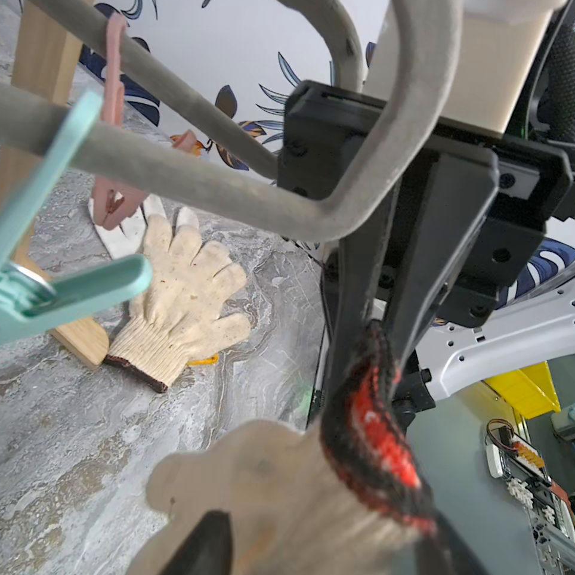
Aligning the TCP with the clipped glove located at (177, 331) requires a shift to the left.
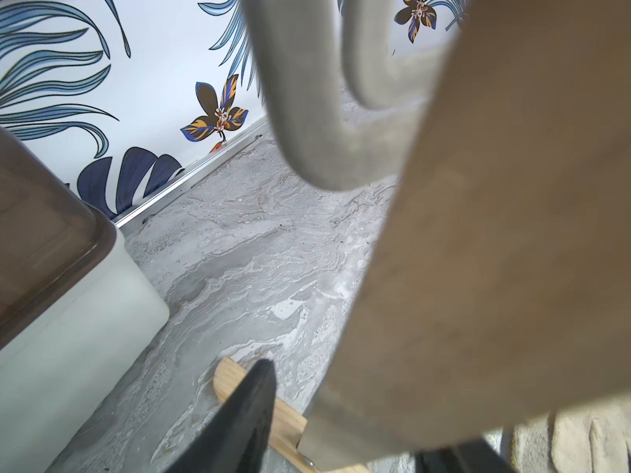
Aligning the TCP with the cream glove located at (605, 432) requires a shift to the right.
